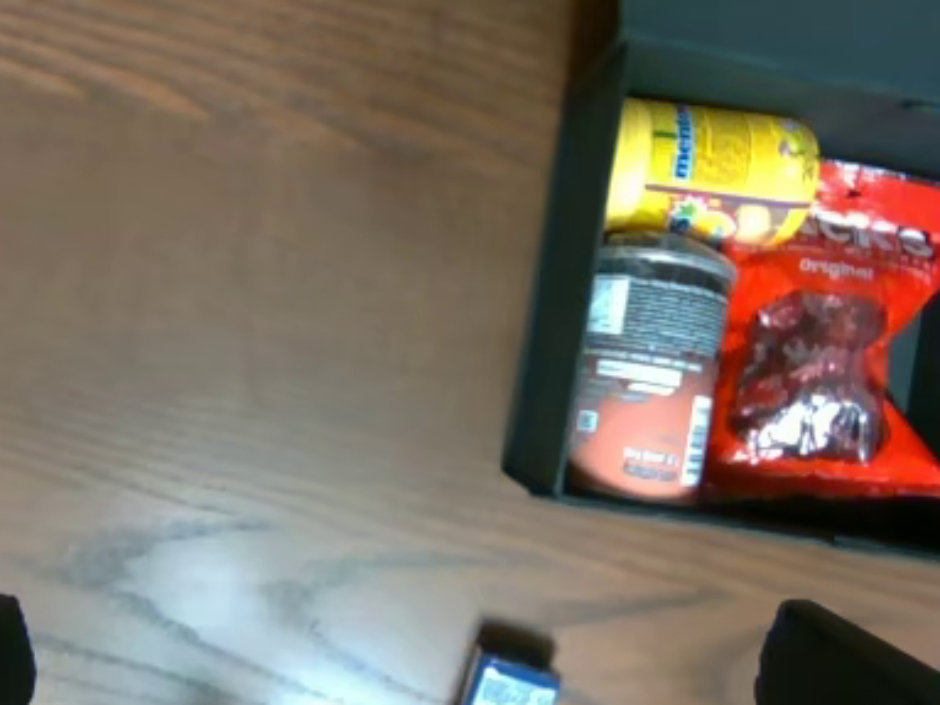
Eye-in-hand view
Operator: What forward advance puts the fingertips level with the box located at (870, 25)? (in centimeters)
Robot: 27 centimeters
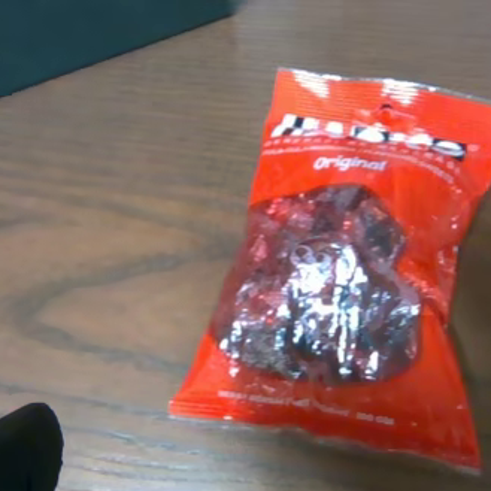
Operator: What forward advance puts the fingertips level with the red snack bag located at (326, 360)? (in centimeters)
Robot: 7 centimeters
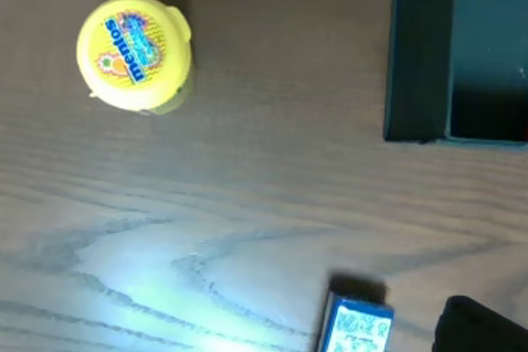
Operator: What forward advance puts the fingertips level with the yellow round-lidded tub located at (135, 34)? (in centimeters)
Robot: 17 centimeters
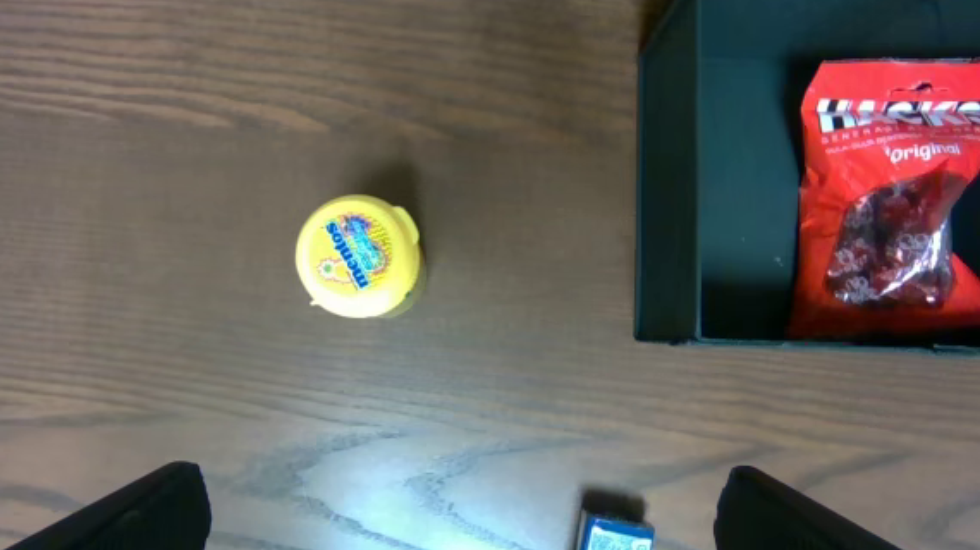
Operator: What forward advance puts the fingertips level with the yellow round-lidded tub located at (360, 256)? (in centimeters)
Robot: 16 centimeters
